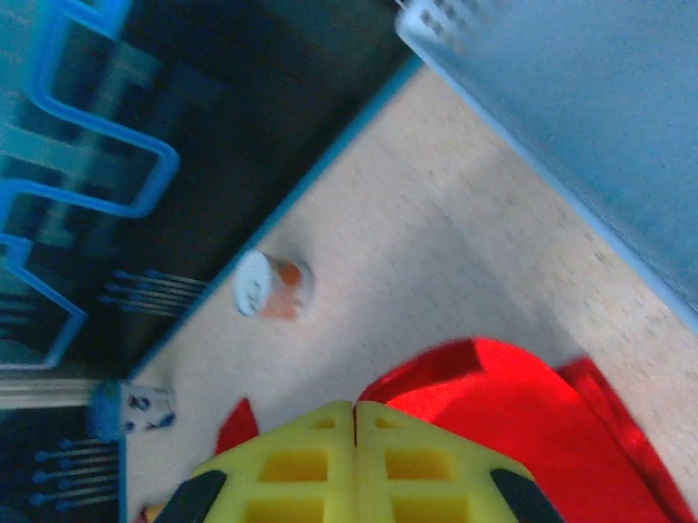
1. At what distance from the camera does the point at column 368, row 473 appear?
Roughly 6.2 cm.
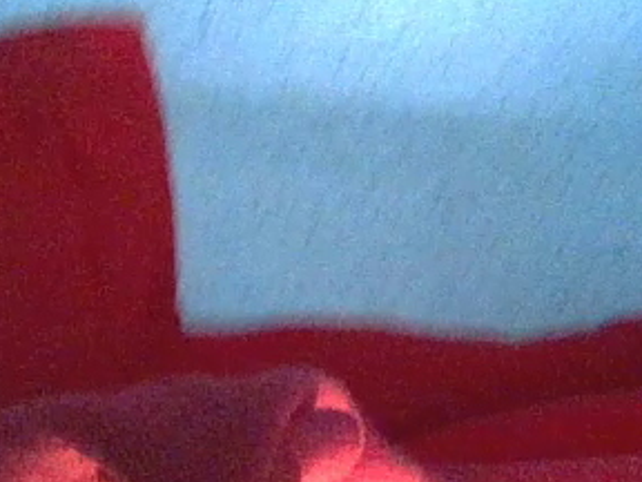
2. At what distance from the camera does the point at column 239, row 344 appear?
Roughly 37.1 cm.
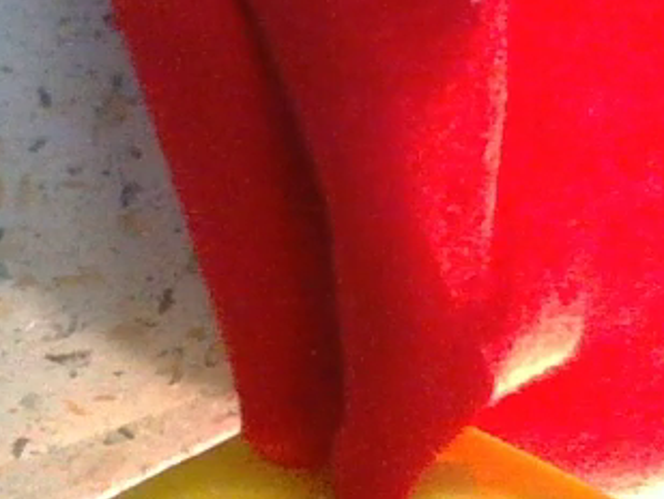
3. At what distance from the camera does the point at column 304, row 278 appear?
Roughly 7.6 cm.
